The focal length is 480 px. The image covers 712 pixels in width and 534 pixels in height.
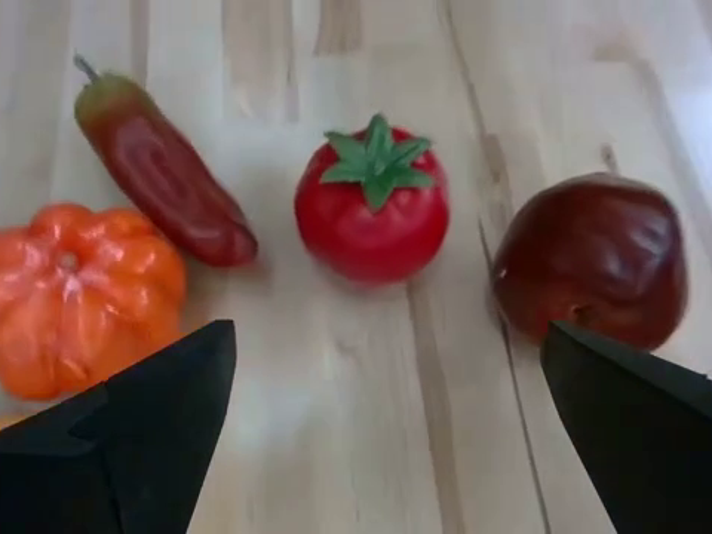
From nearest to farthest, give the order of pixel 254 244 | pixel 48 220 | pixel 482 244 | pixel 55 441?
1. pixel 55 441
2. pixel 48 220
3. pixel 254 244
4. pixel 482 244

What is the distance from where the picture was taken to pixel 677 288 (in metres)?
0.181

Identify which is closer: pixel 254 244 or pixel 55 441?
pixel 55 441

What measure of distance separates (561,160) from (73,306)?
9.78 inches

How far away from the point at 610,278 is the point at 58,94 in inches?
11.64

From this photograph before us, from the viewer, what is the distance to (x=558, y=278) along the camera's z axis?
0.181 m

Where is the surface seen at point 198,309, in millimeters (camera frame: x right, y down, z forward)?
(-76, 20, 232)

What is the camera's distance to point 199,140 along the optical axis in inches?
10.43

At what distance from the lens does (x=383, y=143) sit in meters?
0.196

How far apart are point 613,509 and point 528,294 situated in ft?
0.373

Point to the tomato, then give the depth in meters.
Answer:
[371,203], 0.181 meters

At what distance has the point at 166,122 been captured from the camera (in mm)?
237

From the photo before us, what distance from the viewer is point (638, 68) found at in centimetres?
29.6

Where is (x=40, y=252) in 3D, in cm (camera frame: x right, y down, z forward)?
(-11.4, -0.5, 17.4)

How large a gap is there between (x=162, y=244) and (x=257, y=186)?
7.3cm

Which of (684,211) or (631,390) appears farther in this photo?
(684,211)

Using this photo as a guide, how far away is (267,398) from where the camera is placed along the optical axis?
0.220 meters

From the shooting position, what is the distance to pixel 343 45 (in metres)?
0.292
